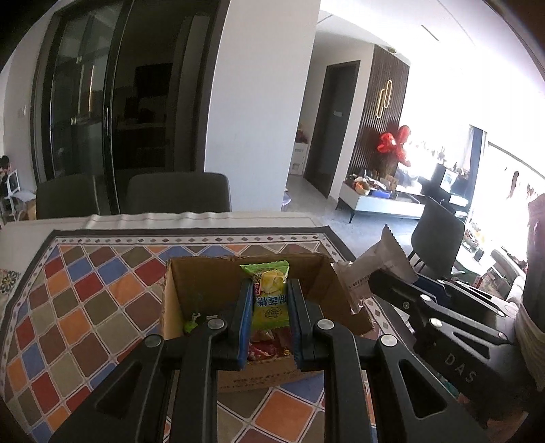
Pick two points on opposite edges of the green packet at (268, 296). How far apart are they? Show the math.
Actual size ≈ 3.9 cm
Endpoints: (264, 263), (272, 328)
Size in the image = √((272 - 264)² + (328 - 263)²) = 65 px
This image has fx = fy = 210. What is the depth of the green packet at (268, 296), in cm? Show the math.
Distance = focal length × actual size / size in the image = 210 × 3.9 / 65 = 12.6 cm
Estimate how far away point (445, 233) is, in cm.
95.5
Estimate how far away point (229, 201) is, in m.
0.707
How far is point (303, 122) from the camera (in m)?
3.485
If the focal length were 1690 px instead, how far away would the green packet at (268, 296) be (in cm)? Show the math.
Distance = focal length × actual size / size in the image = 1690 × 3.9 / 65 = 101.4 cm
